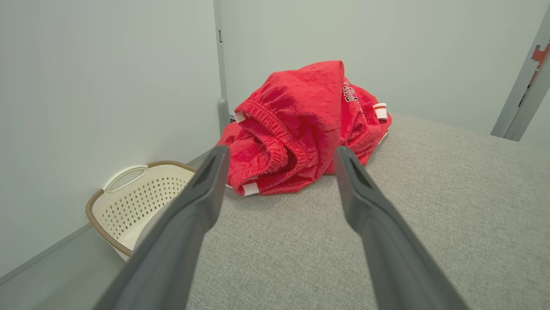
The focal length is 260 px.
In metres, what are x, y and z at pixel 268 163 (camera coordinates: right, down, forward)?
(-0.006, 0.009, 0.257)

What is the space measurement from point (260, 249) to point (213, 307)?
0.199 feet

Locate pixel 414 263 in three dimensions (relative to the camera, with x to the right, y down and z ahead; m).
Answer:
(0.033, 0.025, 0.060)

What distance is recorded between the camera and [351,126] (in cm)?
30.0

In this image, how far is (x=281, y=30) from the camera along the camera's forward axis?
844mm

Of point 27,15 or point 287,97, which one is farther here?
point 27,15

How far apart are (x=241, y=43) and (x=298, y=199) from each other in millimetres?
815

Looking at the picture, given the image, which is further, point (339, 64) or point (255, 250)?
point (339, 64)

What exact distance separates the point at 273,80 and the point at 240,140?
0.083m

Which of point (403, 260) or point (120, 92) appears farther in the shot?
point (120, 92)

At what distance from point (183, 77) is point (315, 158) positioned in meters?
0.541

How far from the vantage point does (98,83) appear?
51.1 cm

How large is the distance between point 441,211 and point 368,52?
61.8cm

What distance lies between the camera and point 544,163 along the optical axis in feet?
1.163

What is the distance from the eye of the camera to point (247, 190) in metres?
0.285

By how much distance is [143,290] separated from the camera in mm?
56

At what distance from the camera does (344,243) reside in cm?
24.8

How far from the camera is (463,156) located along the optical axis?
0.362 meters

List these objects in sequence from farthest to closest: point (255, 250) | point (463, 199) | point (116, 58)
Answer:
point (116, 58) → point (463, 199) → point (255, 250)

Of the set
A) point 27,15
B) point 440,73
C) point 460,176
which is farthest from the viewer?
point 440,73

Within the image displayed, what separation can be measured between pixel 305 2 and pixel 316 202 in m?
0.716

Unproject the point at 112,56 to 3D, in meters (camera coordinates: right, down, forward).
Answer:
(-0.341, -0.206, 0.512)

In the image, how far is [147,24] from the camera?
0.551 metres
